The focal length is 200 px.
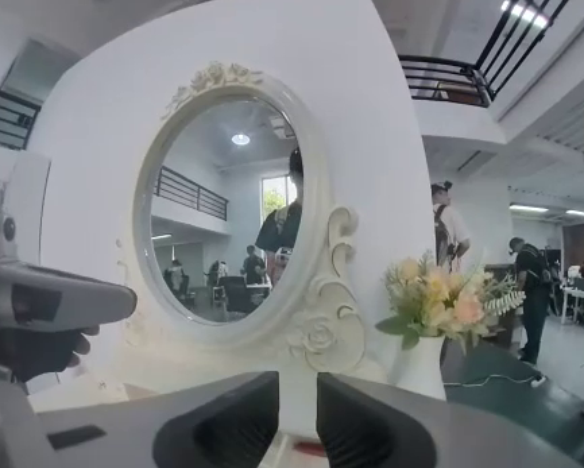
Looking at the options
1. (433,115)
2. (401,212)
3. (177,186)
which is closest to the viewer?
(401,212)

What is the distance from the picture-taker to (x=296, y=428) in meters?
0.20

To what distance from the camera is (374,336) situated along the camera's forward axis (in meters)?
0.32

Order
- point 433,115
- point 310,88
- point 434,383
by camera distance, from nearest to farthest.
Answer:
point 434,383 → point 310,88 → point 433,115

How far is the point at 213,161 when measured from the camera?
47.4 cm

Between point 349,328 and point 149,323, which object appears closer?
point 349,328

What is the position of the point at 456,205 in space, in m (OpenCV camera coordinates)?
(2.439, -0.517, 2.581)

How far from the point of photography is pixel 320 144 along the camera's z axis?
382mm

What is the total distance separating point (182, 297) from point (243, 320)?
0.19 metres

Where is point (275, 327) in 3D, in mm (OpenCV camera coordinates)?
(-31, 169, 347)

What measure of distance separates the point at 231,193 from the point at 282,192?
0.398ft

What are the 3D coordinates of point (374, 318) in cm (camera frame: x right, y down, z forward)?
(15.1, 15.2, 33.3)

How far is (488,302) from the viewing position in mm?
185

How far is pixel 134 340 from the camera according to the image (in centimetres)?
43.6

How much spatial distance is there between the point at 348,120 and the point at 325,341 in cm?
43.1

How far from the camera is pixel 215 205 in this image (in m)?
0.46

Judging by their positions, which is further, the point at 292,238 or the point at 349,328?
the point at 292,238

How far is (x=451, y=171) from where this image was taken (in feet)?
8.70

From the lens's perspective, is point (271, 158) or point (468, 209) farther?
point (468, 209)

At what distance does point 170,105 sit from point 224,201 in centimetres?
34.5

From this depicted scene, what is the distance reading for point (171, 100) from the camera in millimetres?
491

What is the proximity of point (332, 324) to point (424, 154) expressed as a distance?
0.39m

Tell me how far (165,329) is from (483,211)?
3.87m
